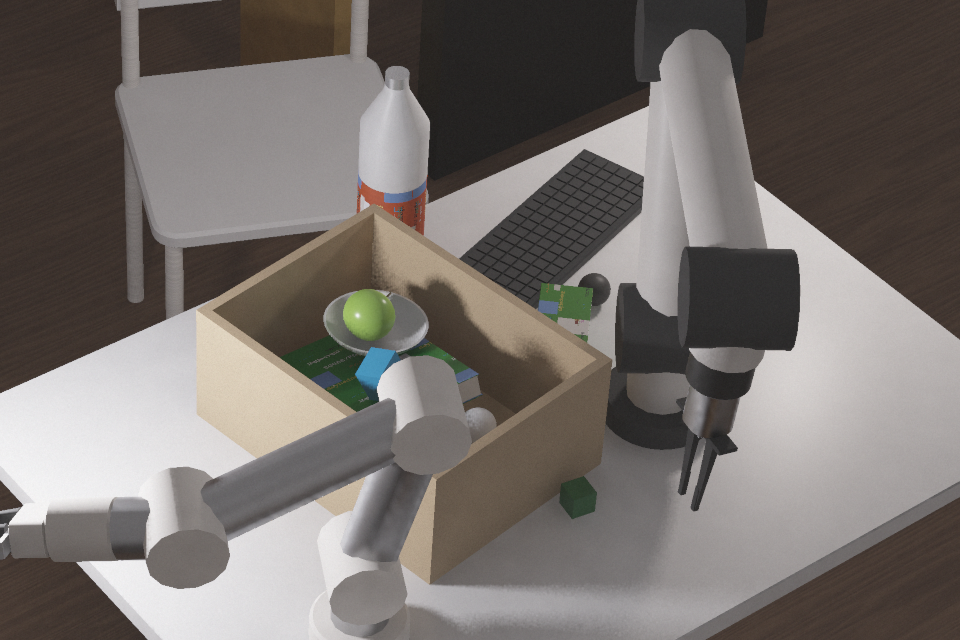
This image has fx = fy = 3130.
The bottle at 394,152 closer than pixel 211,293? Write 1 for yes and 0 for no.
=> 1
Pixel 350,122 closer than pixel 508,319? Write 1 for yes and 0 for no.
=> 0
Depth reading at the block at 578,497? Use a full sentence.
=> Looking through the camera, the block at 578,497 is about 3.73 meters away.
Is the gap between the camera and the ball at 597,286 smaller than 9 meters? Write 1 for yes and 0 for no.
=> 1
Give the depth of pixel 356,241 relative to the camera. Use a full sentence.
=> Pixel 356,241 has a depth from the camera of 3.89 meters.
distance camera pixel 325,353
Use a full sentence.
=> From the look of it, pixel 325,353 is 3.83 meters from the camera.
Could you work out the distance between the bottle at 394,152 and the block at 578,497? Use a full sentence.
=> The direct distance between the bottle at 394,152 and the block at 578,497 works out to 0.51 meters.
